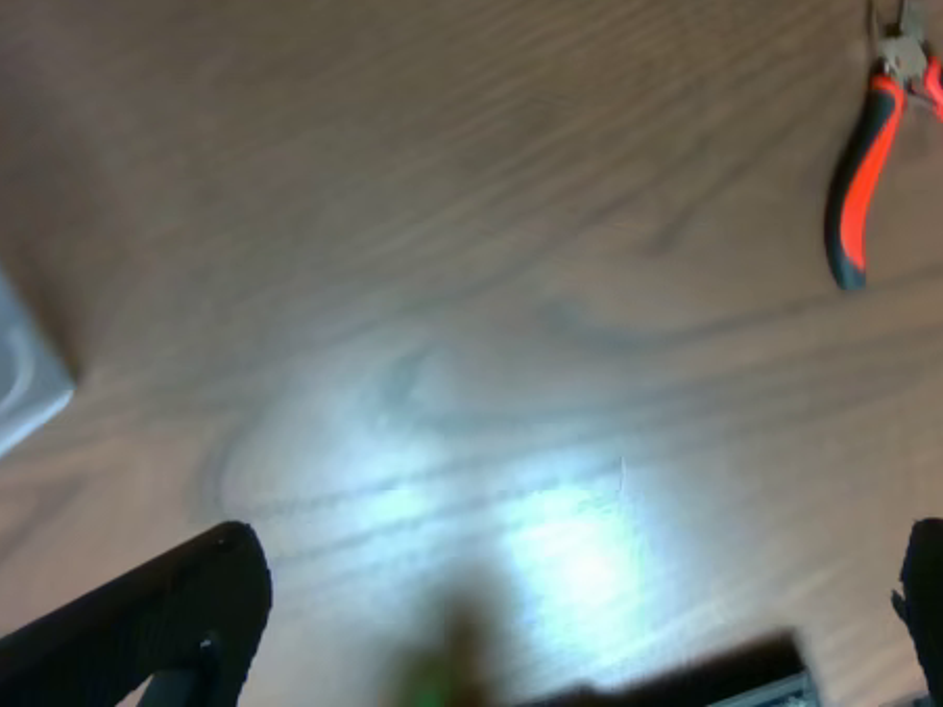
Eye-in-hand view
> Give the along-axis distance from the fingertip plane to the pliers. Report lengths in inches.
7.9
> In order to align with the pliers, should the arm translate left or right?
right
